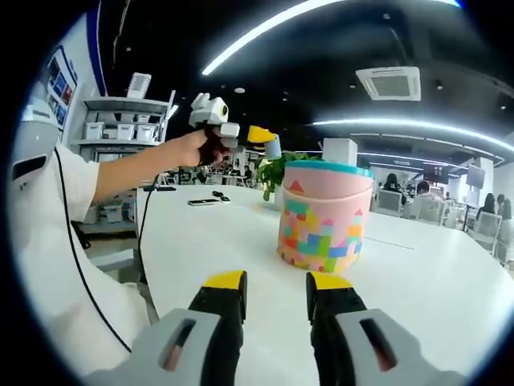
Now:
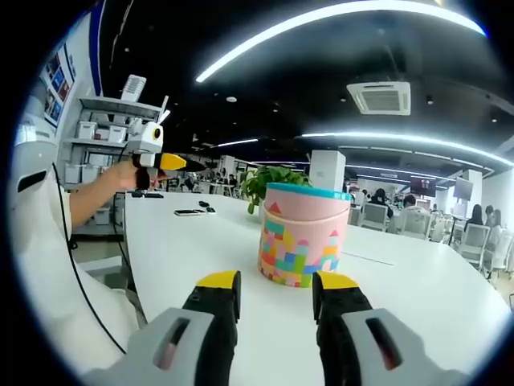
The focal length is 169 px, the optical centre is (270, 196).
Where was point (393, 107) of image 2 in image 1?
[403, 92]
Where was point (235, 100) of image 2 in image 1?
[244, 90]
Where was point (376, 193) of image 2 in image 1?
[388, 179]
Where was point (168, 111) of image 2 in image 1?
[176, 106]
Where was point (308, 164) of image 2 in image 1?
[321, 152]
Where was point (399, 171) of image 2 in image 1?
[412, 158]
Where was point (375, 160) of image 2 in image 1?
[387, 147]
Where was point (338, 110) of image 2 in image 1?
[348, 97]
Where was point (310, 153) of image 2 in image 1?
[322, 142]
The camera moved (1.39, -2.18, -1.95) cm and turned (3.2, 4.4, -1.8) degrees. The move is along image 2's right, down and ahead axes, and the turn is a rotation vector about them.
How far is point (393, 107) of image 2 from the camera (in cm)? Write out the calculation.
Match in image 1: (403, 92)
Lens distortion: too large to triangulate
Depth by eye: about 186.3 cm
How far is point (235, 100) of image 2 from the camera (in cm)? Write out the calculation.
Match in image 1: (244, 90)
Lens distortion: too large to triangulate
Depth by eye: about 312.6 cm
